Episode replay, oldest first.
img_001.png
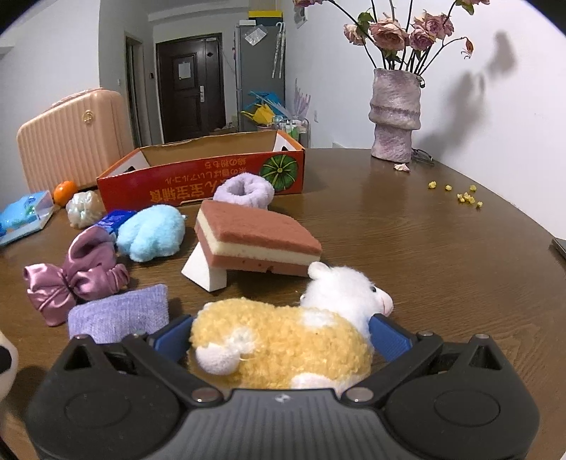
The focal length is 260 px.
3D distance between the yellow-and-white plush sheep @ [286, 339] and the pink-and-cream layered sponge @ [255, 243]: 10.3cm.
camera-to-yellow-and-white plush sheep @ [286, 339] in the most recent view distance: 10.4cm.
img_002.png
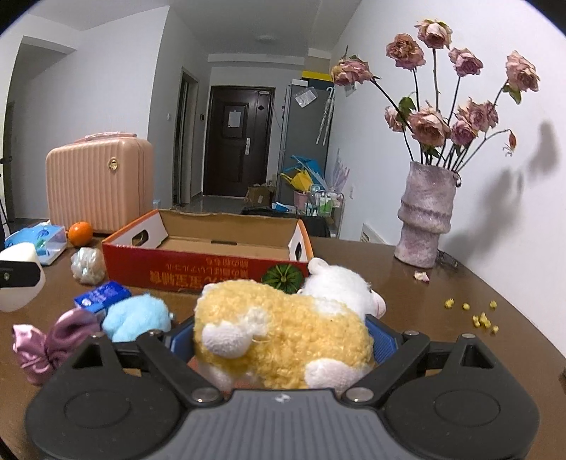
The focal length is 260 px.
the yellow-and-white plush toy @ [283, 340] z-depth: 10.5cm.
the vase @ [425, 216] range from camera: 51.9cm.
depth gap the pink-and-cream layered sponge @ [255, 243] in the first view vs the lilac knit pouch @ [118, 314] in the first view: 4.3cm.
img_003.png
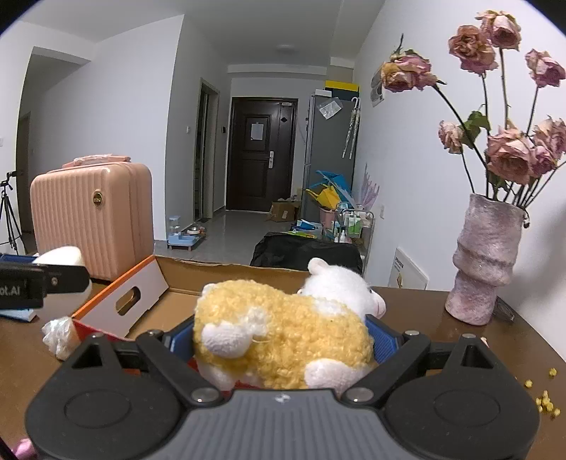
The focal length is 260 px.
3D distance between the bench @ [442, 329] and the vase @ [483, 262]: 14.1cm.
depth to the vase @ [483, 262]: 36.5cm.
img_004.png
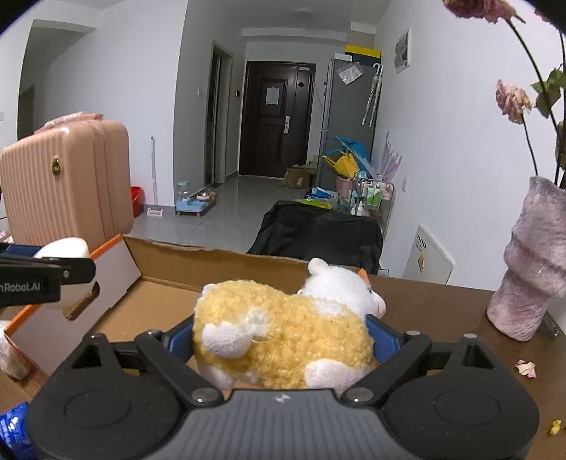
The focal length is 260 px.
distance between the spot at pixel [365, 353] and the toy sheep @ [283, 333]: 3.6cm.
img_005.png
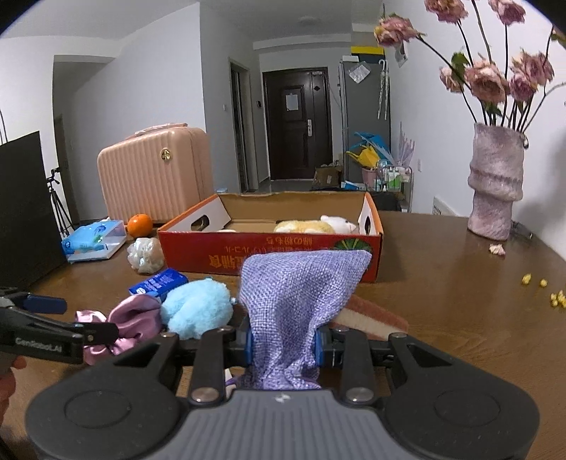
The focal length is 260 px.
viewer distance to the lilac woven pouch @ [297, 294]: 12.1cm.
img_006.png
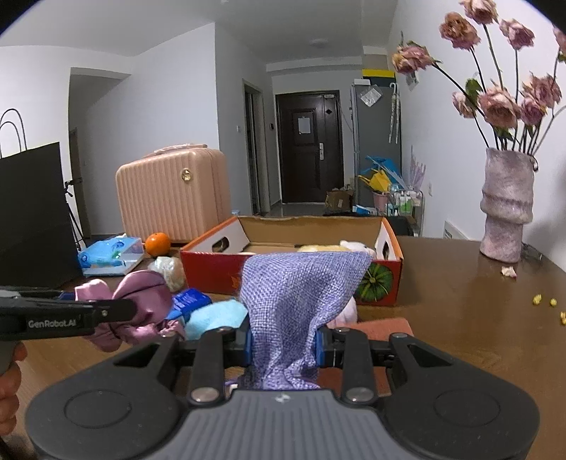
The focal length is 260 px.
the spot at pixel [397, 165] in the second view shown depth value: 115.8cm.
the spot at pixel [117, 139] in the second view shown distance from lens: 46.1cm.
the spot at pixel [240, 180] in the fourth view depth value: 426.9cm.
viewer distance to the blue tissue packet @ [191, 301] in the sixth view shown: 33.3cm.
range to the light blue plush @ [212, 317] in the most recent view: 28.3cm.
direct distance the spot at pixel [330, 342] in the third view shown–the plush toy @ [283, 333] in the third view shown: 2.0cm.
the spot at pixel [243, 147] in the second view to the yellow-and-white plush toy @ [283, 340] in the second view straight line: 485.4cm.
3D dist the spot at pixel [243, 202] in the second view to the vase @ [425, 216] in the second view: 415.6cm.
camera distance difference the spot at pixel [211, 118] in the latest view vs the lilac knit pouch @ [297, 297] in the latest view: 243.5cm.
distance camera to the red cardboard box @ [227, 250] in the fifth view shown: 36.0cm.
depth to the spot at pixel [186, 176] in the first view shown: 35.1cm.
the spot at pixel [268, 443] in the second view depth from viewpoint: 4.1cm.
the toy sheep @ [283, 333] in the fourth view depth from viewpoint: 10.6cm.
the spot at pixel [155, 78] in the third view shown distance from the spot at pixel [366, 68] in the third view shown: 221.3cm.
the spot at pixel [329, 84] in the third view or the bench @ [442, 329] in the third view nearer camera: The bench @ [442, 329] in the third view.
